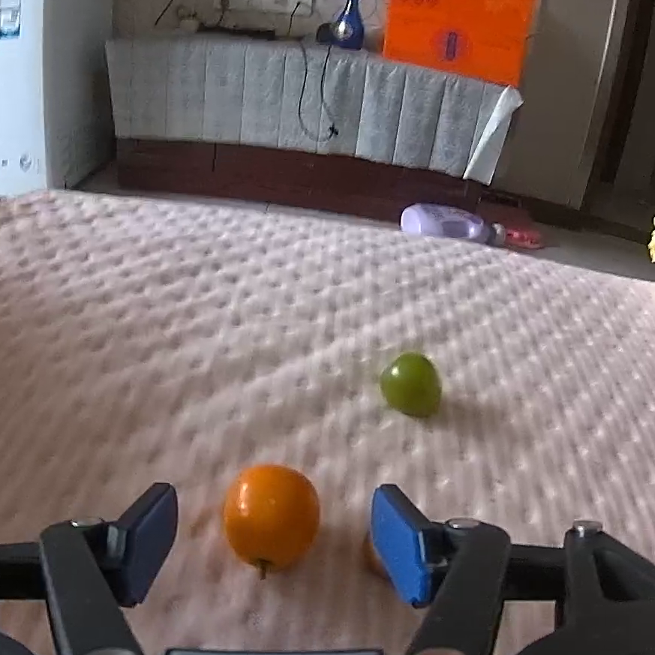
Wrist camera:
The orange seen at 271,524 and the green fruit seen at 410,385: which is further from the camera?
green fruit
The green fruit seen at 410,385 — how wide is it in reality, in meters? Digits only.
0.028
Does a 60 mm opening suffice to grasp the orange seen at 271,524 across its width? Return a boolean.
true
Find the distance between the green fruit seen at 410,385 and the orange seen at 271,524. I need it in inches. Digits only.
4.1
